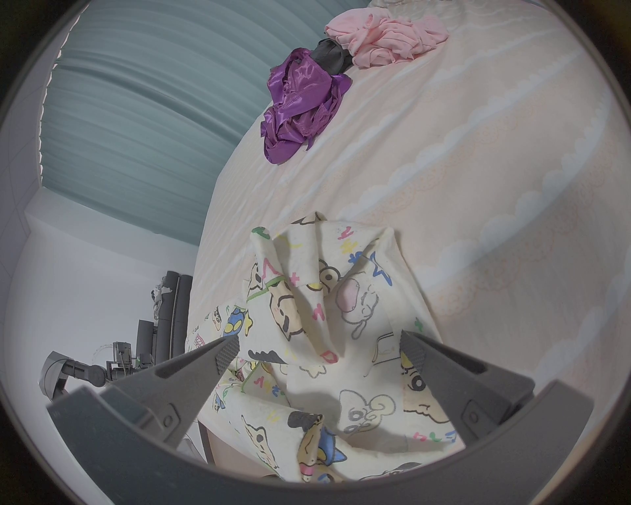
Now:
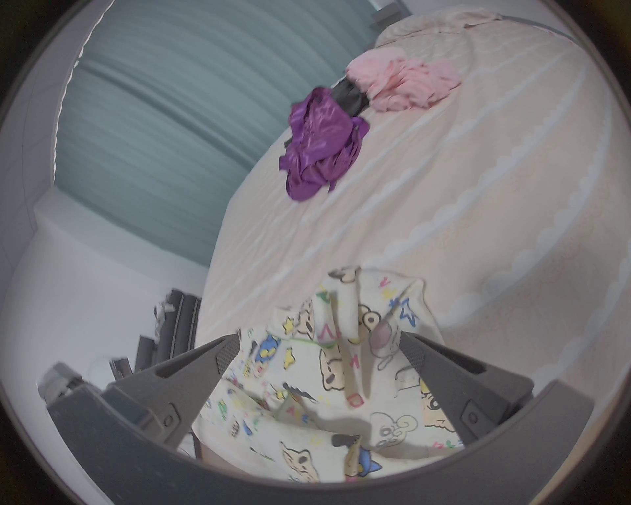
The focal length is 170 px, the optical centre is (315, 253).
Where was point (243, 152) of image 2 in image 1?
[230, 126]
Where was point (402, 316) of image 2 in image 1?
[376, 273]
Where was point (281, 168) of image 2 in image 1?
[262, 134]
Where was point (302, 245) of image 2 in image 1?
[278, 207]
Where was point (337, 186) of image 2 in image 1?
[315, 143]
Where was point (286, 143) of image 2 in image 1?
[268, 109]
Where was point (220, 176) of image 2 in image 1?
[207, 153]
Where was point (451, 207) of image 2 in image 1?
[436, 146]
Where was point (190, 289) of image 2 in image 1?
[186, 270]
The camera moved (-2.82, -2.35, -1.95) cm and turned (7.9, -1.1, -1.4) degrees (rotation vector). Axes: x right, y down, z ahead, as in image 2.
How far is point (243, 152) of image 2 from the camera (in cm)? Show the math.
Match in image 1: (230, 126)
Lens distortion: too large to triangulate
Estimated depth ≈ 128.0 cm
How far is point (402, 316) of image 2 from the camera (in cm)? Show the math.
Match in image 1: (376, 273)
Lens distortion: too large to triangulate
Estimated depth ≈ 12.9 cm
